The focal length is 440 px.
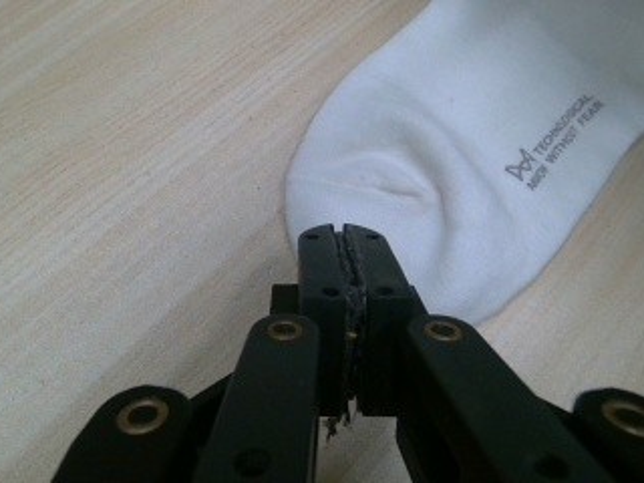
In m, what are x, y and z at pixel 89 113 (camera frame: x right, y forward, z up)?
(-0.068, 0.125, 0.038)

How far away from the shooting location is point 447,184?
119 mm

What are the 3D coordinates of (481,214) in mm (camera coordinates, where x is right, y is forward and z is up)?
(44, 123, 8)

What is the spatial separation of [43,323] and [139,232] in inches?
1.24

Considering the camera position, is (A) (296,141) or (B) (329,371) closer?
(B) (329,371)

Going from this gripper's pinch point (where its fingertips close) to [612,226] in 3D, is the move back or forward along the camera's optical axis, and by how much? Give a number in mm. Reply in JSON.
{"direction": "forward", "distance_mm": 18}

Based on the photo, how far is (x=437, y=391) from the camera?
0.057 meters

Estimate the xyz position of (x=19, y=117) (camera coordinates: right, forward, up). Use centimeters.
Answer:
(-8.7, 12.1, 3.6)

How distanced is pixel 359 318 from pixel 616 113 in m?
0.129

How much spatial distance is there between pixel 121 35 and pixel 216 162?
5.7cm

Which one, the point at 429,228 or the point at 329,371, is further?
the point at 429,228

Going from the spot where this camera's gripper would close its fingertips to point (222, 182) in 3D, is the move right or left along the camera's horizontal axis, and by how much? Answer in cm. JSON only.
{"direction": "left", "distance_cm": 3.2}

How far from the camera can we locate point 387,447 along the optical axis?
0.101 m

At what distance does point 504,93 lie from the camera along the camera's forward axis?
143mm

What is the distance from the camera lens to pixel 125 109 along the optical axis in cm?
12.7

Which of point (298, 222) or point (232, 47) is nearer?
point (298, 222)

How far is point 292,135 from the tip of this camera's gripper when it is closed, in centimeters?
4.4

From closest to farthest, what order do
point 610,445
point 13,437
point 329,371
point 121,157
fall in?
point 610,445, point 329,371, point 13,437, point 121,157

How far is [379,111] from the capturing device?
0.127m

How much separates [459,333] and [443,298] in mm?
44

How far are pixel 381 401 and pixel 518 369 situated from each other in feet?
0.188

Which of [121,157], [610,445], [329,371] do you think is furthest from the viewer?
[121,157]

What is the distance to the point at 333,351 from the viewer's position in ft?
0.234

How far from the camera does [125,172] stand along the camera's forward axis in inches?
4.69

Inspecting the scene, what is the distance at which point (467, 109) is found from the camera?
0.456 feet

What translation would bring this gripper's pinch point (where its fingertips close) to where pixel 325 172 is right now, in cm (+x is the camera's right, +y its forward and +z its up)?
(-0.4, 0.5, 2.6)
